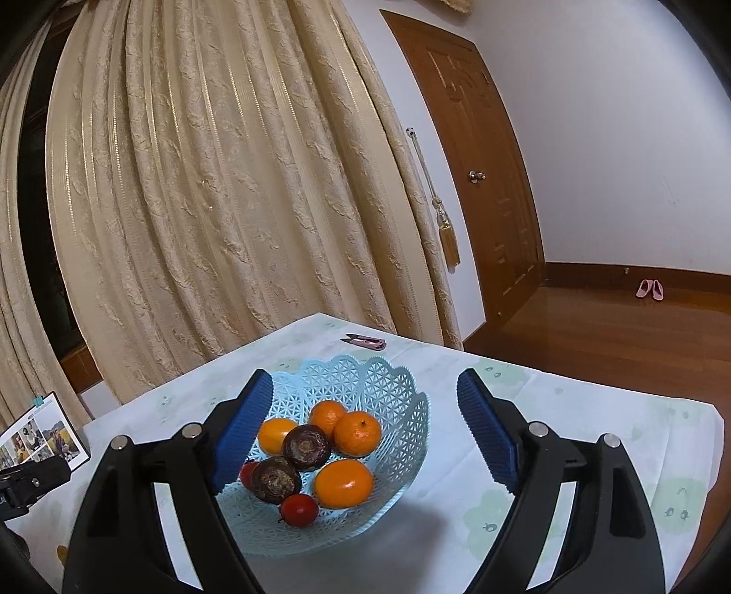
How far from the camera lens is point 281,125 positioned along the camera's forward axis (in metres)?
0.70

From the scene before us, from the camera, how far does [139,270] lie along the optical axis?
1.916ft

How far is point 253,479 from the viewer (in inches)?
6.89

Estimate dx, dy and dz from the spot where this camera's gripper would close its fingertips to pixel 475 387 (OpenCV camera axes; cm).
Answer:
(4.0, -0.4, -3.6)

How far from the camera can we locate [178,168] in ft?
2.02

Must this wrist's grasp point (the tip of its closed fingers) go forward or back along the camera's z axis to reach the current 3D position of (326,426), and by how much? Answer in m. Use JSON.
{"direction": "forward", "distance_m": 0.097}

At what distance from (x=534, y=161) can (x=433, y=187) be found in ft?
4.08

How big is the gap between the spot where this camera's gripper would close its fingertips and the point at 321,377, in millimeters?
170

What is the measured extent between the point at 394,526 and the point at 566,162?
231.1 centimetres

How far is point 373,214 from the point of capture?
0.90 meters

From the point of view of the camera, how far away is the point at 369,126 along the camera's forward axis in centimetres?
83.2

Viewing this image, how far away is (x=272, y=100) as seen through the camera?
668 millimetres

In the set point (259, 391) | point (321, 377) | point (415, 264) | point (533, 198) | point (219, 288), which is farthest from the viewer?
point (533, 198)

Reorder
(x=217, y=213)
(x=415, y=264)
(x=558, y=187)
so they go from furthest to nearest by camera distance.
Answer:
(x=558, y=187) > (x=415, y=264) > (x=217, y=213)

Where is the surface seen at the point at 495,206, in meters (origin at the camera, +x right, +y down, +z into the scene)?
(0.821, -0.575, 1.529)

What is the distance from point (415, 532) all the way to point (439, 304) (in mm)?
943

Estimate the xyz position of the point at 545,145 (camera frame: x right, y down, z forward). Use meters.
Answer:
(1.380, -1.161, 1.556)

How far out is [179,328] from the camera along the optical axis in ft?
2.23

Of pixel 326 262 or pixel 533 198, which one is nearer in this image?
pixel 326 262

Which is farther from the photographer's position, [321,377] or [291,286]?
[291,286]

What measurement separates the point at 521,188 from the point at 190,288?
2112 mm

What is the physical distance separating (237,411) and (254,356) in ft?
1.50

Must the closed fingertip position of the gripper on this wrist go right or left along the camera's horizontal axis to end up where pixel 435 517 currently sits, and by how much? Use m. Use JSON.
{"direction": "right", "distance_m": 0.046}

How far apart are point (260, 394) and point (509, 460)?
0.09 metres

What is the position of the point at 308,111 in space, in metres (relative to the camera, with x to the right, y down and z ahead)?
(-0.172, -0.596, 0.737)

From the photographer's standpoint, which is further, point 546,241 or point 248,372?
point 546,241

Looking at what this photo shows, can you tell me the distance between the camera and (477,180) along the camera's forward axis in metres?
1.38
